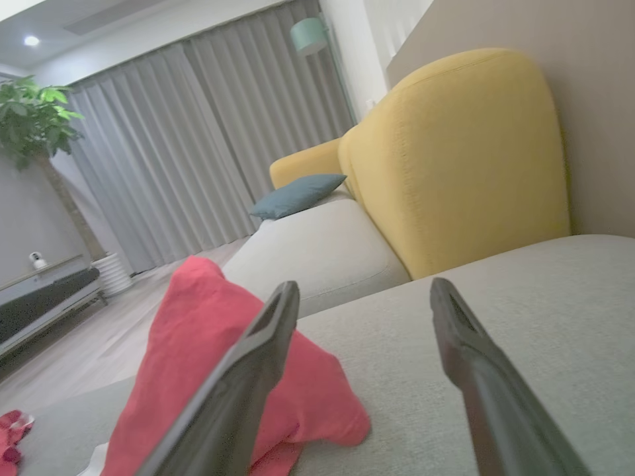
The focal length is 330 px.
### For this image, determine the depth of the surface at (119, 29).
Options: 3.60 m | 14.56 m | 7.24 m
3.60 m

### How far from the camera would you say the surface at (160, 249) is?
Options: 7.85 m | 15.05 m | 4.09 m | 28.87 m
4.09 m

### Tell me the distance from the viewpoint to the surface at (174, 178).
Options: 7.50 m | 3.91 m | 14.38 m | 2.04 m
3.91 m

